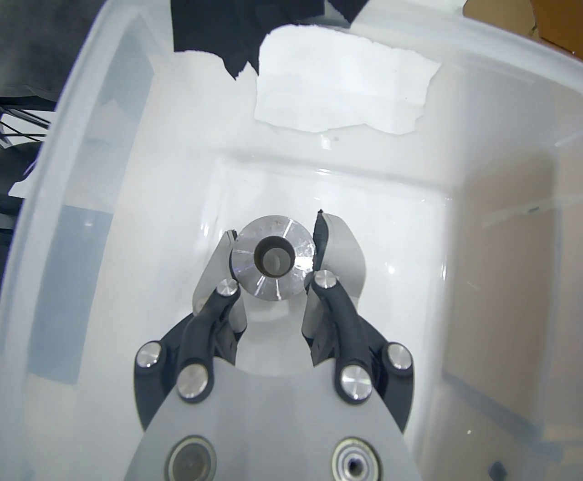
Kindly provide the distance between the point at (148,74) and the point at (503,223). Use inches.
7.3 in.

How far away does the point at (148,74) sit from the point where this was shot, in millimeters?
79 mm.

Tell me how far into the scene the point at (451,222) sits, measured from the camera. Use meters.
0.147 m.

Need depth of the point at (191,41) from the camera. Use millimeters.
78 mm.

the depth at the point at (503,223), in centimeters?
11.2 cm.

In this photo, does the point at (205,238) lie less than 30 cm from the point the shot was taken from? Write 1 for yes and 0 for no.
1

